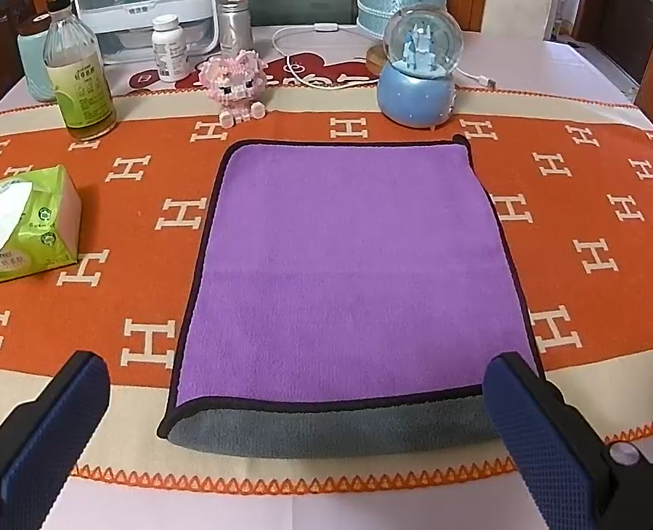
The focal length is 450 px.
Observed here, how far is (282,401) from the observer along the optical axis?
316 mm

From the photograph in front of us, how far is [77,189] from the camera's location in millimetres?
461

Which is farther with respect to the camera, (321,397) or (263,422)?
(321,397)

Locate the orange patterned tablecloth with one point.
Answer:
(620,246)

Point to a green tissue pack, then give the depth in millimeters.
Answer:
(18, 224), 336 millimeters

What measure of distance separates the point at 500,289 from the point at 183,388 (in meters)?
0.282

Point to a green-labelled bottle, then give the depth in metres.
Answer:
(77, 78), 0.447 metres

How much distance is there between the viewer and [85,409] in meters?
0.094

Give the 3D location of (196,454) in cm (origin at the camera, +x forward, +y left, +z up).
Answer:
(29.0, 9.0, -13.7)

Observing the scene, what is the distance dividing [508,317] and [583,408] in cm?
10.6

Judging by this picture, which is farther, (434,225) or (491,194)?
(491,194)

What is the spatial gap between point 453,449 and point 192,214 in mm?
328

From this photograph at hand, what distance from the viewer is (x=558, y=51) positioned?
2.503 feet

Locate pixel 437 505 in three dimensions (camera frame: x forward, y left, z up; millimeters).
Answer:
(273, -79, -168)

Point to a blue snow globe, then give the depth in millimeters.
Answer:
(418, 64), 495 millimeters

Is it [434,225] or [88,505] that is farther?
[434,225]

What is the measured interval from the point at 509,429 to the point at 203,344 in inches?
11.11

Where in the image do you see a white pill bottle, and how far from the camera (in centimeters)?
[171,46], 57.4 centimeters

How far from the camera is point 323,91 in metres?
0.600

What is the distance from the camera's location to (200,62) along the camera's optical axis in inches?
26.00

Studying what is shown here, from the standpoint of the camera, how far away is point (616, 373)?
33.1 cm

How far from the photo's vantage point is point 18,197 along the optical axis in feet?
1.124

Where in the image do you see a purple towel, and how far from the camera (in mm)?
(352, 275), 391 mm
